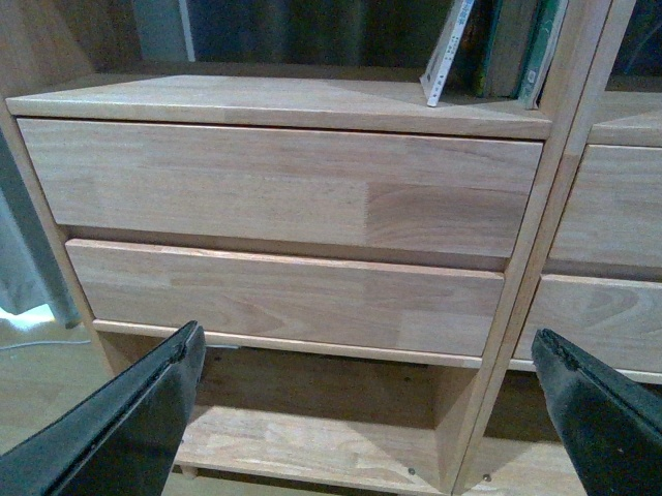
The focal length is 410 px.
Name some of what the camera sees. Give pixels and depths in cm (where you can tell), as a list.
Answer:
- teal book (543, 53): 39.3 cm
- light curtain (22, 259)

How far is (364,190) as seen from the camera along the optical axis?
0.434m

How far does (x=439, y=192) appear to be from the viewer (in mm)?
426

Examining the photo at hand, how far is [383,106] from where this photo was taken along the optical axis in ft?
1.373

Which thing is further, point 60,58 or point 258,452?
point 258,452

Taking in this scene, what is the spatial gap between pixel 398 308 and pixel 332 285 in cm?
8.8

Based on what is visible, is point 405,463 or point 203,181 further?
point 405,463

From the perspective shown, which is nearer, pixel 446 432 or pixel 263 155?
pixel 263 155

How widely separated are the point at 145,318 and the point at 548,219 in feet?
1.751

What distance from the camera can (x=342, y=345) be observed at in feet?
1.844

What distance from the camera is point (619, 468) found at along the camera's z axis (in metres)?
0.075

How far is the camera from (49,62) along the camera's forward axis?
0.498 m

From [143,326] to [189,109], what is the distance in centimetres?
33.5

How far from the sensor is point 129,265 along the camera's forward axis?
53.5 cm

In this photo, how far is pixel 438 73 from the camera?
40.7cm

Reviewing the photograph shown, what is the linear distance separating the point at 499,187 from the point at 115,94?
430mm

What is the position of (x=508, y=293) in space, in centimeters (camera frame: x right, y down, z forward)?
(20.9, 4.8, 48.4)

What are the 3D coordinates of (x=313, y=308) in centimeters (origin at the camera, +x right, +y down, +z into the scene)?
(-2.2, 7.1, 53.3)
